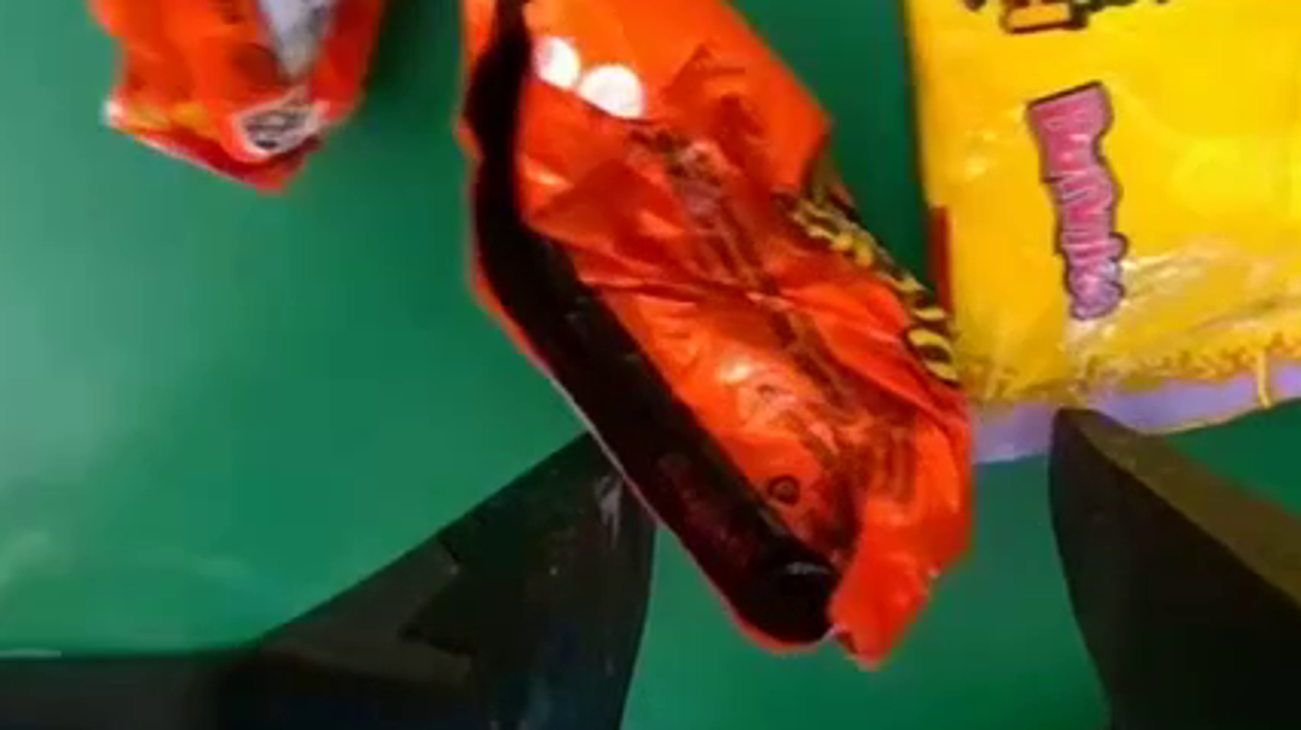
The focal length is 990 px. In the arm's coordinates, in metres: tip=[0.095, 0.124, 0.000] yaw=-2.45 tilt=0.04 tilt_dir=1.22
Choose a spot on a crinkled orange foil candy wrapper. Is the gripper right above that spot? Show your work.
Crinkled orange foil candy wrapper: pixel (722, 368)
Spot straight below the gripper: (861, 455)
Gap right in the picture: about -0.014 m
Gap up in the picture: about 0.019 m
Picture right, in the arm's axes = (cos(yaw), sin(yaw)) = (cos(-2.45), sin(-2.45)) = (-0.770, -0.638)
Picture up, in the arm's axes = (-sin(yaw), cos(yaw)) = (0.638, -0.770)
Move = gap right * picture right + gap up * picture up = -0.014 * (-0.770, -0.638) + 0.019 * (0.638, -0.770) = (0.023, -0.006) m
New position = tip + move = (0.095, 0.124) + (0.023, -0.006) = (0.118, 0.118) m
Length of the move = sqrt(0.023^2 + (-0.006)^2) = 0.024 m
Lined up (within 0.02 m)? 0.024 >= 0.02, so no
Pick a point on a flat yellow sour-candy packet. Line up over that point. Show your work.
Flat yellow sour-candy packet: pixel (1293, 50)
Spot straight below the gripper: (861, 455)
Gap right in the picture: about 0.039 m
Gap up in the picture: about 0.044 m
Picture right, in the arm's axes = (cos(yaw), sin(yaw)) = (cos(-2.45), sin(-2.45)) = (-0.770, -0.638)
Picture up, in the arm's axes = (-sin(yaw), cos(yaw)) = (0.638, -0.770)
Move = gap right * picture right + gap up * picture up = 0.039 * (-0.770, -0.638) + 0.044 * (0.638, -0.770) = (-0.002, -0.059) m
New position = tip + move = (0.095, 0.124) + (-0.002, -0.059) = (0.093, 0.065) m
Length of the move = sqrt((-0.002)^2 + (-0.059)^2) = 0.059 m
Already lined up (within 0.02 m)? 0.059 >= 0.02, so no
